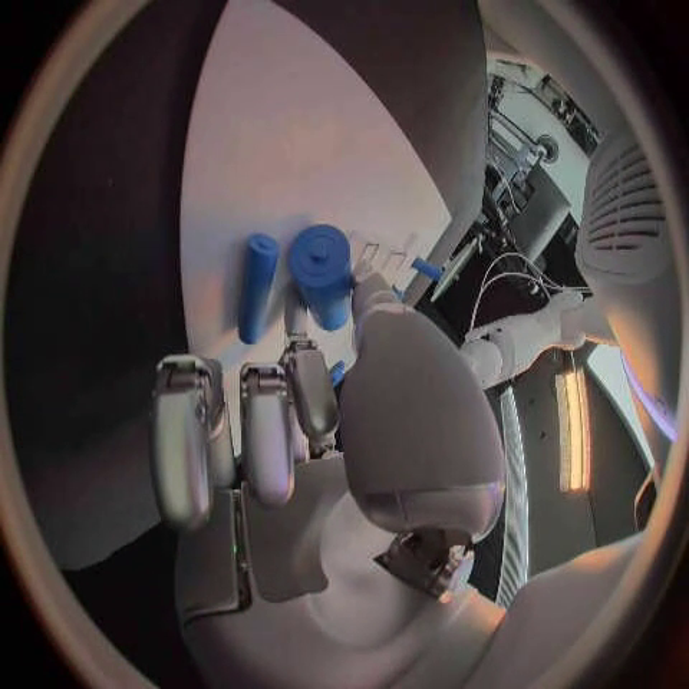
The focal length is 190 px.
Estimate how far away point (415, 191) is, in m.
0.156
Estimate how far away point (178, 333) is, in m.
0.082
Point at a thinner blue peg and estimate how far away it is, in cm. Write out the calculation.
Location: (259, 287)
Edge pixels: (244, 343), (266, 235)
Apparent span = sqrt((266 - 244)**2 + (343 - 235)**2) = 110 px
Real span ~ 4.9 cm
Depth = focal length * real span / apparent span = 190 * 4.9 / 110 = 8.5 cm
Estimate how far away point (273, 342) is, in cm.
15.3
